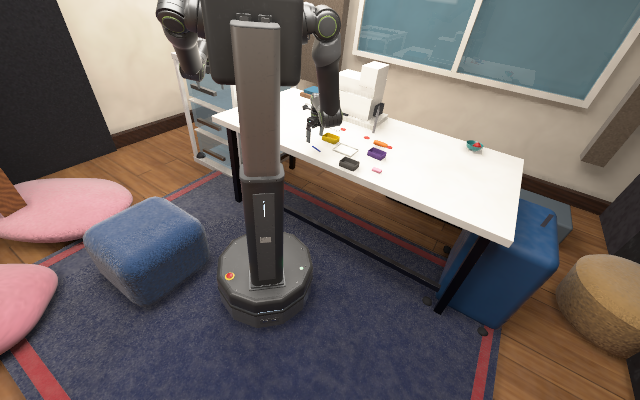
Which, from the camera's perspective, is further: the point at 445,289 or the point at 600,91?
the point at 600,91

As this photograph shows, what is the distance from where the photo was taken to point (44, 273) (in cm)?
153.3

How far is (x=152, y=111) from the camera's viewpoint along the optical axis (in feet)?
9.833

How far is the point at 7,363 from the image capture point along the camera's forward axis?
1.264 m

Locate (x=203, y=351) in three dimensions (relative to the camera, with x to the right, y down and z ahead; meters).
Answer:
(-0.569, 0.739, 1.375)

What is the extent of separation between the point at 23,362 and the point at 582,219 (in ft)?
12.985

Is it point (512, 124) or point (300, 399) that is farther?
point (512, 124)

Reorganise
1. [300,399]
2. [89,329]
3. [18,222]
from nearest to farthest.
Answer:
1. [300,399]
2. [89,329]
3. [18,222]

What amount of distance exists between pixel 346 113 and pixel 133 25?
2194mm

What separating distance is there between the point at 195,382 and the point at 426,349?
1.140 m

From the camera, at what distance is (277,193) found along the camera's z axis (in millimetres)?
1066

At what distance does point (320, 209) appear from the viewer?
2.287 meters

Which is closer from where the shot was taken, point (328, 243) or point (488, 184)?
point (488, 184)

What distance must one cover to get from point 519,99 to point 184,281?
3.133 m

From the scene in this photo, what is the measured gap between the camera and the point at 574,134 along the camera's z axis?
2508mm

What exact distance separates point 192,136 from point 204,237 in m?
1.308

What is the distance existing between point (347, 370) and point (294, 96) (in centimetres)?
189.4

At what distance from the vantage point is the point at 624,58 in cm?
213.2

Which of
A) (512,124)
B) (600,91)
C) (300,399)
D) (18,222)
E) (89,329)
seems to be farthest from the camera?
(512,124)

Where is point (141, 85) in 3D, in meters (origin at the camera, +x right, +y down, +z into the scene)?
(-1.775, -1.139, 2.803)

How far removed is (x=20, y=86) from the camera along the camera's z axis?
79.52 inches

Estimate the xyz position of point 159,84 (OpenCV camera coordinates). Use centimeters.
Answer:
(-167.8, -120.7, 294.5)

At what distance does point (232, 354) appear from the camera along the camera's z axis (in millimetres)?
1376
